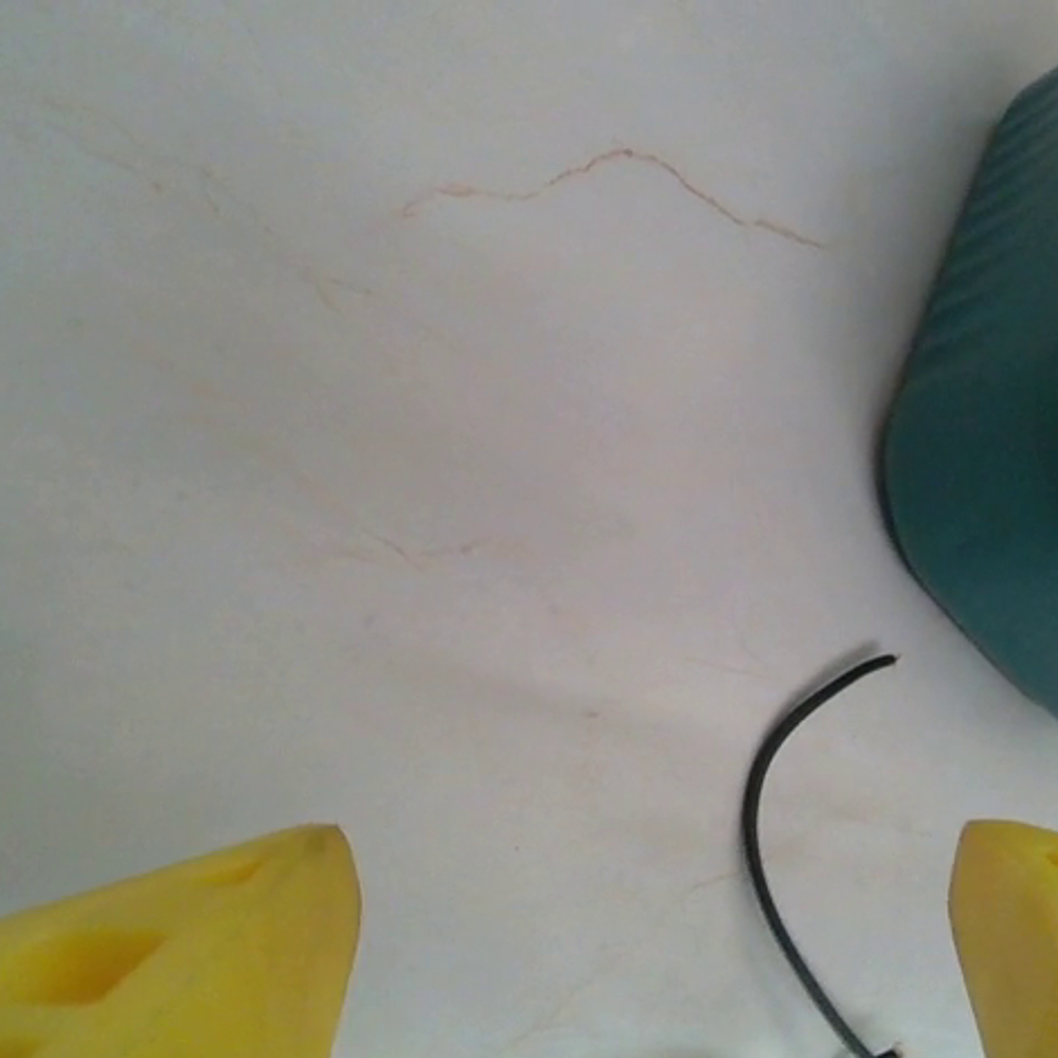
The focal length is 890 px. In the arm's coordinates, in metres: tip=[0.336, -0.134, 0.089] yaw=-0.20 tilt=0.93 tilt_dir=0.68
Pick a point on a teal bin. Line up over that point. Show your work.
Teal bin: pixel (1043, 451)
Going straight down, the gripper lands at: (375, 821)
Gap right in the picture ≈ 0.124 m
Gap up in the picture ≈ 0.075 m
Picture right, in the arm's axes = (cos(yaw), sin(yaw)) = (cos(-0.20), sin(-0.20)) = (0.980, -0.199)
Picture up, in the arm's axes = (-sin(yaw), cos(yaw)) = (0.199, 0.980)
Move = gap right · picture right + gap up · picture up = 0.124 · (0.980, -0.199) + 0.075 · (0.199, 0.980) = (0.136, 0.049) m
Target = tip + move = (0.336, -0.134) + (0.136, 0.049) = (0.472, -0.085) m
Distance to move = √(0.136² + 0.049²) = 0.145 m
Lined up before the move (within 0.02 m)? 0.145 ≥ 0.02, so no
